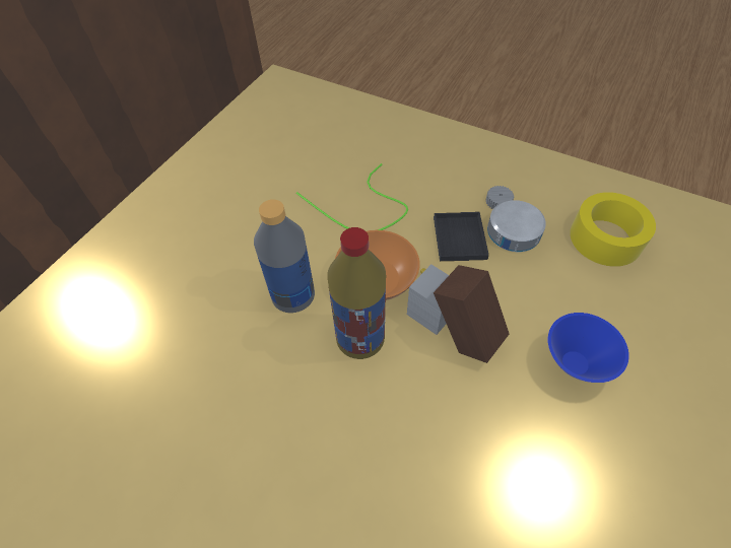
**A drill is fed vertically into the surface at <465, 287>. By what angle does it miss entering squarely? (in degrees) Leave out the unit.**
28

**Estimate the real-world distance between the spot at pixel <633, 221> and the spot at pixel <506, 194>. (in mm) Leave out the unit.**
198

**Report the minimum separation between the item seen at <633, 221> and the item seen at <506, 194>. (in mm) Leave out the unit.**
100

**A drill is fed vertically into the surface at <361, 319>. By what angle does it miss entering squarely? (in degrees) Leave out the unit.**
90

